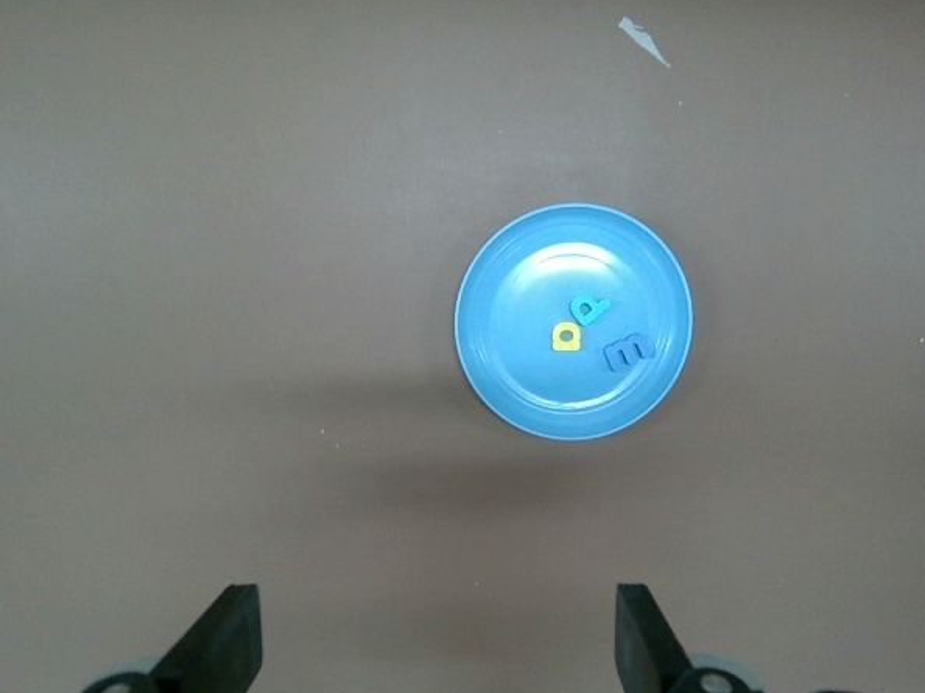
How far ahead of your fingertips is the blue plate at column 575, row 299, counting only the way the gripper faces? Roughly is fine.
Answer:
about 36 centimetres
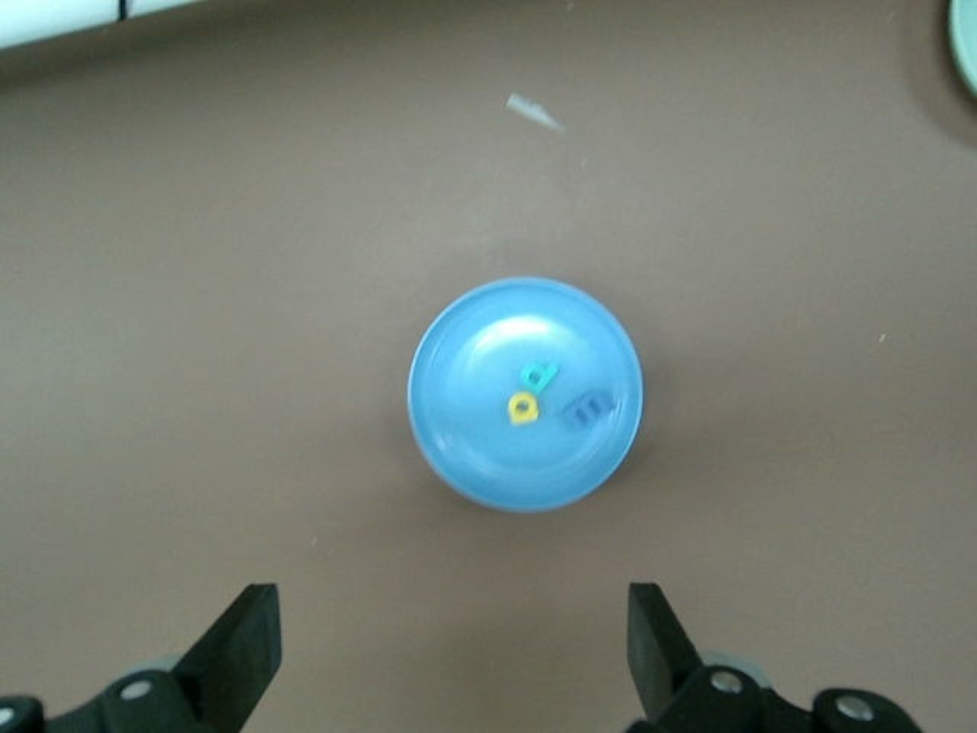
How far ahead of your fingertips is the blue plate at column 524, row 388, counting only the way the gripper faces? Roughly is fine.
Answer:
about 35 centimetres
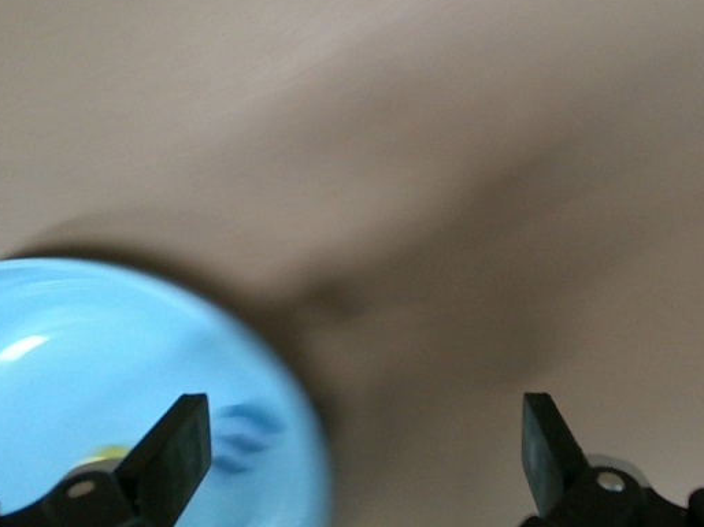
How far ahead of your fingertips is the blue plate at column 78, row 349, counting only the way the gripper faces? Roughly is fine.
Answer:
about 5 centimetres
